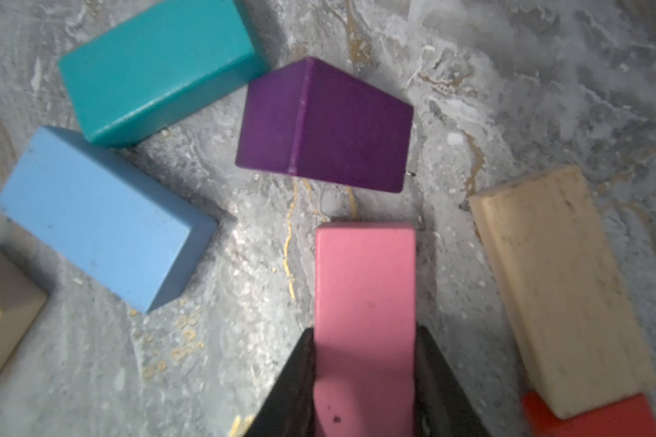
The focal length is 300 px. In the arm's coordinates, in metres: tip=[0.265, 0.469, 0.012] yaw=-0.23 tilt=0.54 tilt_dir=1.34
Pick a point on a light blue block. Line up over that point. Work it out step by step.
Light blue block: pixel (96, 209)
Where the gripper would land: (369, 345)
Error right in the picture ≈ -0.079 m
Error up in the picture ≈ 0.040 m
Picture right, in the arm's axes = (cos(yaw), sin(yaw)) = (cos(-0.23), sin(-0.23)) = (0.974, -0.228)
Picture up, in the arm's axes = (-sin(yaw), cos(yaw)) = (0.228, 0.974)
Move = error right × picture right + error up × picture up = -0.079 × (0.974, -0.228) + 0.040 × (0.228, 0.974) = (-0.068, 0.057) m
Goal = tip + move = (0.265, 0.469) + (-0.068, 0.057) = (0.197, 0.526) m
Length of the move = √((-0.068)² + 0.057²) = 0.089 m
Already lined up (within 0.02 m)? 0.089 ≥ 0.02, so no
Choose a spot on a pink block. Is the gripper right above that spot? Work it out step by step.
Pink block: pixel (364, 254)
Where the gripper would land: (369, 345)
Error right in the picture ≈ -0.002 m
Error up in the picture ≈ 0.028 m
Picture right, in the arm's axes = (cos(yaw), sin(yaw)) = (cos(-0.23), sin(-0.23)) = (0.974, -0.228)
Picture up, in the arm's axes = (-sin(yaw), cos(yaw)) = (0.228, 0.974)
Move = error right × picture right + error up × picture up = -0.002 × (0.974, -0.228) + 0.028 × (0.228, 0.974) = (0.004, 0.028) m
Goal = tip + move = (0.265, 0.469) + (0.004, 0.028) = (0.269, 0.497) m
Length of the move = √(0.004² + 0.028²) = 0.028 m
Lined up (within 0.02 m)? 0.028 ≥ 0.02, so no
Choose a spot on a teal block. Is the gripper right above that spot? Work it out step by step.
Teal block: pixel (182, 53)
Where the gripper would land: (369, 345)
Error right in the picture ≈ -0.055 m
Error up in the picture ≈ 0.083 m
Picture right, in the arm's axes = (cos(yaw), sin(yaw)) = (cos(-0.23), sin(-0.23)) = (0.974, -0.228)
Picture up, in the arm's axes = (-sin(yaw), cos(yaw)) = (0.228, 0.974)
Move = error right × picture right + error up × picture up = -0.055 × (0.974, -0.228) + 0.083 × (0.228, 0.974) = (-0.035, 0.093) m
Goal = tip + move = (0.265, 0.469) + (-0.035, 0.093) = (0.230, 0.562) m
Length of the move = √((-0.035)² + 0.093²) = 0.099 m
Lined up (within 0.02 m)? 0.099 ≥ 0.02, so no
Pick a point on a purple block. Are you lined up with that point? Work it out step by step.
Purple block: pixel (325, 128)
Where the gripper would land: (369, 345)
Error right in the picture ≈ -0.012 m
Error up in the picture ≈ 0.060 m
Picture right, in the arm's axes = (cos(yaw), sin(yaw)) = (cos(-0.23), sin(-0.23)) = (0.974, -0.228)
Picture up, in the arm's axes = (-sin(yaw), cos(yaw)) = (0.228, 0.974)
Move = error right × picture right + error up × picture up = -0.012 × (0.974, -0.228) + 0.060 × (0.228, 0.974) = (0.002, 0.061) m
Goal = tip + move = (0.265, 0.469) + (0.002, 0.061) = (0.267, 0.530) m
Length of the move = √(0.002² + 0.061²) = 0.061 m
Lined up (within 0.02 m)? 0.061 ≥ 0.02, so no
